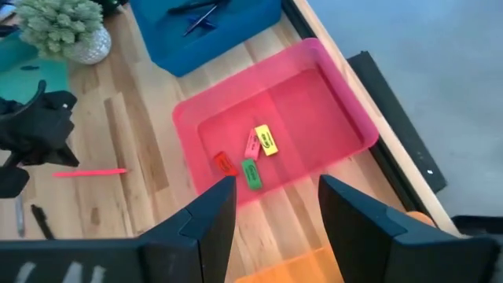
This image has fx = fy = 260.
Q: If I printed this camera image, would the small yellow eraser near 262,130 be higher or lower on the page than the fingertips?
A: Higher.
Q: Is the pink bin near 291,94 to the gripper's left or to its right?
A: Right.
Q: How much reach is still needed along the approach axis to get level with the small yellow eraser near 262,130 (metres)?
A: 0.297 metres.
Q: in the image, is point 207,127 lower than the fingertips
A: No.
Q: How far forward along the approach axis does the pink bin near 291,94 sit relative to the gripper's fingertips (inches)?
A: 13.4 inches.
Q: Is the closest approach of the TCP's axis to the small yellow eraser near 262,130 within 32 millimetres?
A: No.
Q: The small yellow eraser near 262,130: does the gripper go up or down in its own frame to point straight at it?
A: Down.
